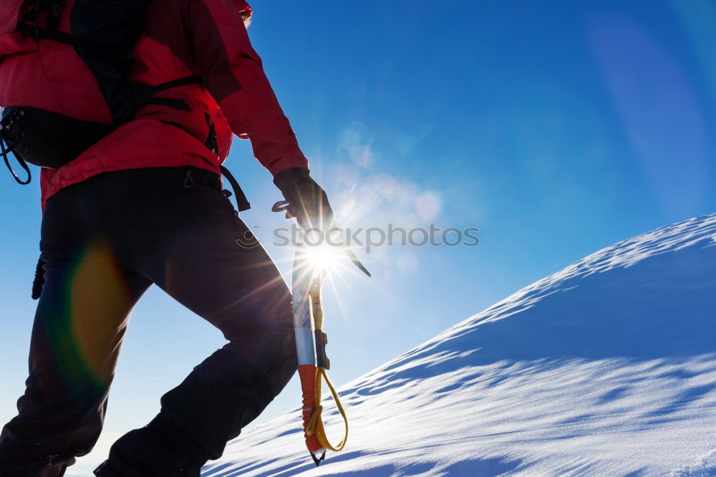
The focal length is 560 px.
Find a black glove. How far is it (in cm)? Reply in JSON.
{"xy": [304, 199], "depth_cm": 132.9}
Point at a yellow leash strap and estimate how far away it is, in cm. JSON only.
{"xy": [323, 376], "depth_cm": 123.0}
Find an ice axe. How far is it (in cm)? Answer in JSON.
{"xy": [312, 349], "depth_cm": 120.7}
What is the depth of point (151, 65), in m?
1.44
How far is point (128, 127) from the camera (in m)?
1.35
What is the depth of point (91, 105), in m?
1.34
